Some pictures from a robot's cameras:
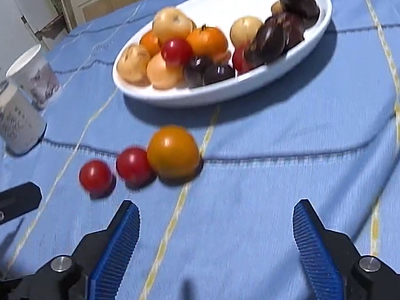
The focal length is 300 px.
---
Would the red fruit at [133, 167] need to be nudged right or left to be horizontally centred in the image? right
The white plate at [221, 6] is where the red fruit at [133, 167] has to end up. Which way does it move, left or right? right
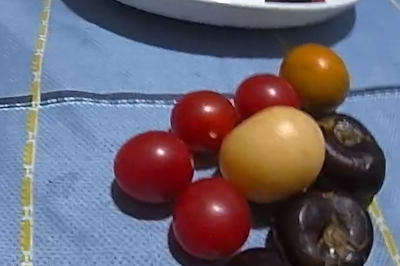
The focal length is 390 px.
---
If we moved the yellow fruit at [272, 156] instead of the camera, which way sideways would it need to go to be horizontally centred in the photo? left
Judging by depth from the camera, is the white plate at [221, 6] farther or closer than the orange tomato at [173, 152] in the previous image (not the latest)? farther
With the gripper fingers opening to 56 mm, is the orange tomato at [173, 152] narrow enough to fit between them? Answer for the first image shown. yes
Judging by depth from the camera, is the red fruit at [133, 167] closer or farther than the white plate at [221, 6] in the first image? closer
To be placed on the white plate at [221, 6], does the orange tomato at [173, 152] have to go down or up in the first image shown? up
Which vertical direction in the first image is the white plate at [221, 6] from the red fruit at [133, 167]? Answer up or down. up
